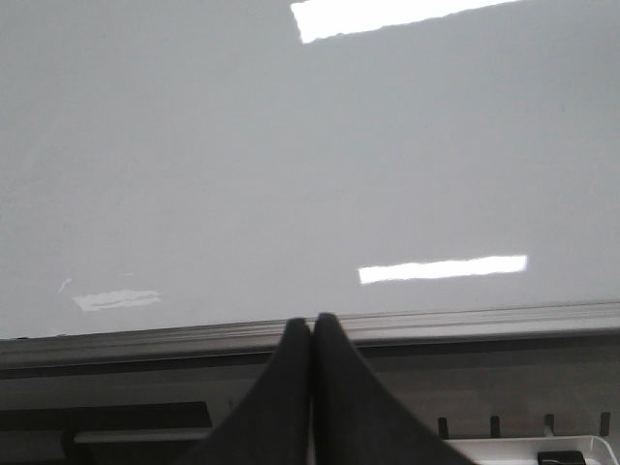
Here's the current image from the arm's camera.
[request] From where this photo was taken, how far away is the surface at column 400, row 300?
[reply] 316 millimetres
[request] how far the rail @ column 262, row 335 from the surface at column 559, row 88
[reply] 258 millimetres
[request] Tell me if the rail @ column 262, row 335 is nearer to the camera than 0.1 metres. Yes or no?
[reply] no
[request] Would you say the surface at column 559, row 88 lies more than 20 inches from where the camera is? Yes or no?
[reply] no
